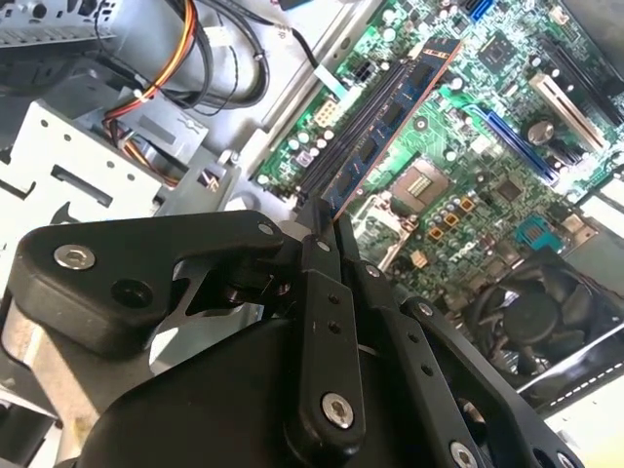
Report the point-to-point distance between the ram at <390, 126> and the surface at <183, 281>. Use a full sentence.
The estimated distance from the surface at <183, 281> to the ram at <390, 126> is 0.096 m.
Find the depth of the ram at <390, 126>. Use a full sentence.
Measured from the camera, the ram at <390, 126> is 0.145 m away.
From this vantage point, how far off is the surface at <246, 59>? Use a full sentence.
The camera is separated from the surface at <246, 59> by 0.301 m.
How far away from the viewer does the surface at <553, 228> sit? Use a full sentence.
The camera sees the surface at <553, 228> at a depth of 0.345 m.
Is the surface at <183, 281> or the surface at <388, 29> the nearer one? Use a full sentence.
Weighing the surface at <183, 281> against the surface at <388, 29> for camera distance, the nearer is the surface at <183, 281>.
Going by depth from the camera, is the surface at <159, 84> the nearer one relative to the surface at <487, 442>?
no
